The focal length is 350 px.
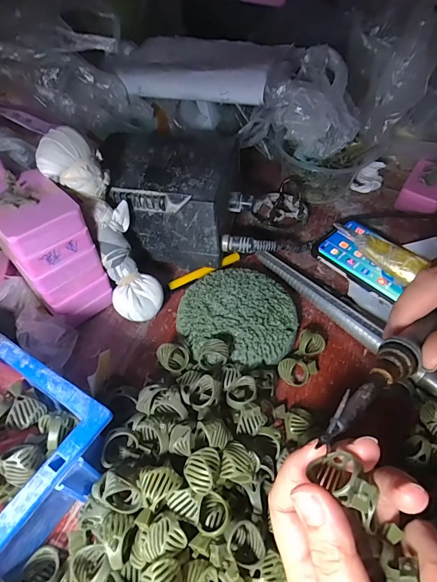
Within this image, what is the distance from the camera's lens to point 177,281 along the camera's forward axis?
34.5 cm

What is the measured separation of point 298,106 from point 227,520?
0.355 metres

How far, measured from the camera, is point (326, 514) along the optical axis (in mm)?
145

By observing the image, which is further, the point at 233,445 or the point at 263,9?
the point at 263,9

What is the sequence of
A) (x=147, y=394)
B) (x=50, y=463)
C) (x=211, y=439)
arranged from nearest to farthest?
(x=50, y=463) → (x=211, y=439) → (x=147, y=394)

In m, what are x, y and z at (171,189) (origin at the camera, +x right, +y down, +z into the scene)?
(-0.041, -0.088, 0.305)

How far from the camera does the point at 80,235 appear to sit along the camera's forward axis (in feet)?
0.877

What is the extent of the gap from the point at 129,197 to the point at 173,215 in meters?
0.041

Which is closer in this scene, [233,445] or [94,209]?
[233,445]

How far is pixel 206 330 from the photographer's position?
0.293 m

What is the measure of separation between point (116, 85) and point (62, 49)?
63mm

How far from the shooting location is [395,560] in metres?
0.157

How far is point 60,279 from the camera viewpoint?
0.277 metres

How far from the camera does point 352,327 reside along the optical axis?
0.313m

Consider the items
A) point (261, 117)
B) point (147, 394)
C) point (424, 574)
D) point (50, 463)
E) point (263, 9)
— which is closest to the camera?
point (424, 574)

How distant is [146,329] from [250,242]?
128mm

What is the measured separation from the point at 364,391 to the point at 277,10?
521 mm

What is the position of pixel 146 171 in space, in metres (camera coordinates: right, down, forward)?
(-0.067, -0.111, 0.327)

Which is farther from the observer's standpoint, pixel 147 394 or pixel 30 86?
pixel 30 86

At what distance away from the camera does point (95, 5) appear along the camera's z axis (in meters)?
0.383

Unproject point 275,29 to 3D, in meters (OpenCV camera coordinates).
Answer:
(0.081, -0.375, 0.506)

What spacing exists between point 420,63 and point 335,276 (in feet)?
0.886

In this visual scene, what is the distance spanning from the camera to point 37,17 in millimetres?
373
